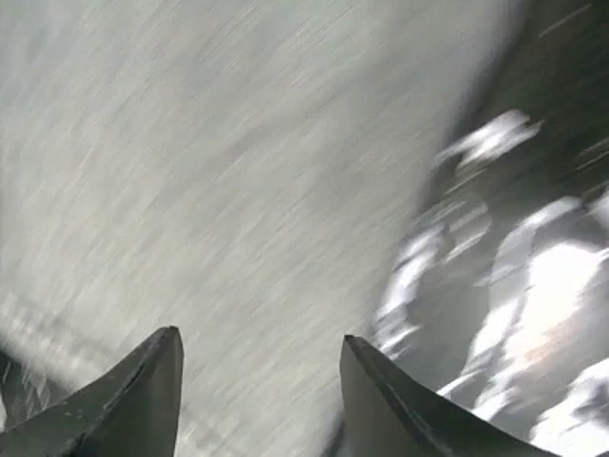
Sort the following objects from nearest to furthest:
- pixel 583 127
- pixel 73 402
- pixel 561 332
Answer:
1. pixel 73 402
2. pixel 583 127
3. pixel 561 332

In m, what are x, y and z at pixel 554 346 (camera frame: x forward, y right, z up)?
(0.202, 0.083, -0.040)

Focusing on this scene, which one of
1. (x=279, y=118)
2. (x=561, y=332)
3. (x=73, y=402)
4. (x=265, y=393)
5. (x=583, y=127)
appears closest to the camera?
(x=73, y=402)

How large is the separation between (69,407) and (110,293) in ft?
0.701

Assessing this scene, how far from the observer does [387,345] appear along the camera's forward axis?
232mm

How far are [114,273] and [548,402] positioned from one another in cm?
20.0

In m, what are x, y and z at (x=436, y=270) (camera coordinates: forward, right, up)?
(0.214, 0.046, -0.015)

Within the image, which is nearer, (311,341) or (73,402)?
(73,402)

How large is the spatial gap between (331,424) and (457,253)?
100mm

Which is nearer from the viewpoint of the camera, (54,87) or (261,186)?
(261,186)

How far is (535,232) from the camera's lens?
19.4 centimetres

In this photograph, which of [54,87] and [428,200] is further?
[54,87]

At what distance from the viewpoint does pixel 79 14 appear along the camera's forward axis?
254 millimetres

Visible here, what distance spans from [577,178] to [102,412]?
154 millimetres

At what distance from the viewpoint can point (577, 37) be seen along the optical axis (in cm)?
17.4

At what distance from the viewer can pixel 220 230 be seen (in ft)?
0.827

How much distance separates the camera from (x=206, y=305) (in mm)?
269

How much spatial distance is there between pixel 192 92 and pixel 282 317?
9.9 cm

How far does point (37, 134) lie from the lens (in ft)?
0.945

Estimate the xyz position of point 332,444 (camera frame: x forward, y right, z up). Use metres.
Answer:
(0.261, 0.012, -0.096)

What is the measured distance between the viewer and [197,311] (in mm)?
273

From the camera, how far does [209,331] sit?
0.273m

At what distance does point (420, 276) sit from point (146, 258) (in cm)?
13.0
